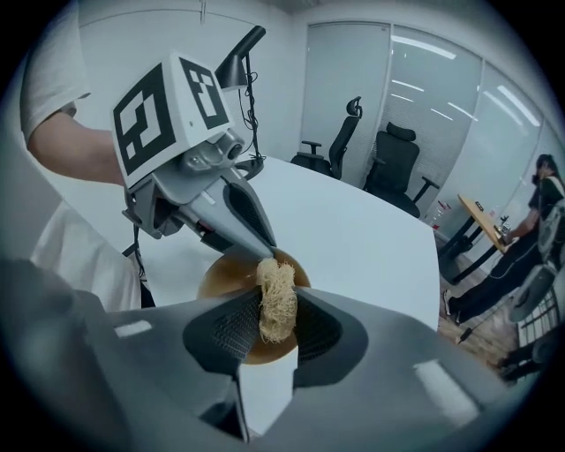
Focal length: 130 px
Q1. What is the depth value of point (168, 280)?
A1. approx. 185 millimeters

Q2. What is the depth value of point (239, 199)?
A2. approx. 142 millimeters

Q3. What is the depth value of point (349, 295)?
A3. approx. 185 millimeters

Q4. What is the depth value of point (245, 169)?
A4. approx. 485 millimeters

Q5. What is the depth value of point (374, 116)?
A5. approx. 1138 millimeters

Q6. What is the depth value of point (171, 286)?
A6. approx. 179 millimeters

